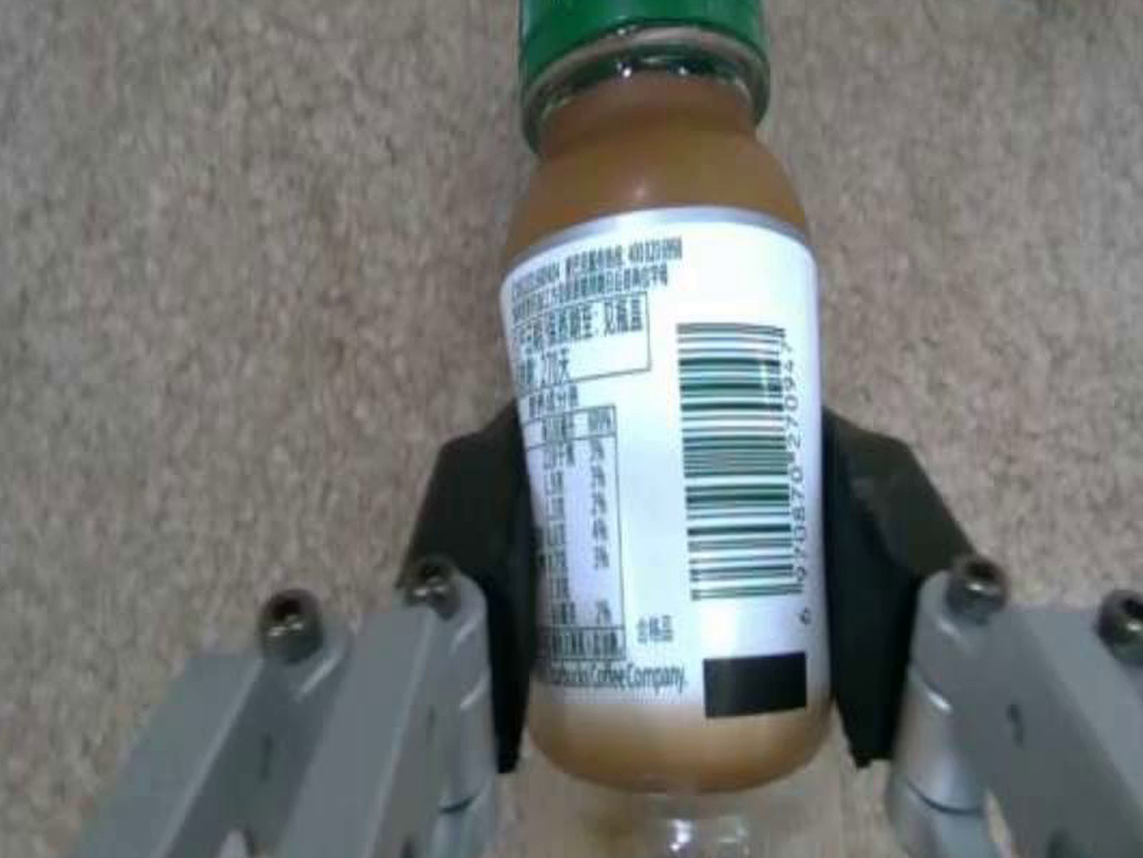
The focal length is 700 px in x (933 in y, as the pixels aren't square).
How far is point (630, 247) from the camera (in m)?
0.097
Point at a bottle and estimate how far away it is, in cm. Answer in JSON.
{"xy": [663, 277], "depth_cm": 9.6}
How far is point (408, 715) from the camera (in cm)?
6.7
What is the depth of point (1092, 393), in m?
0.176
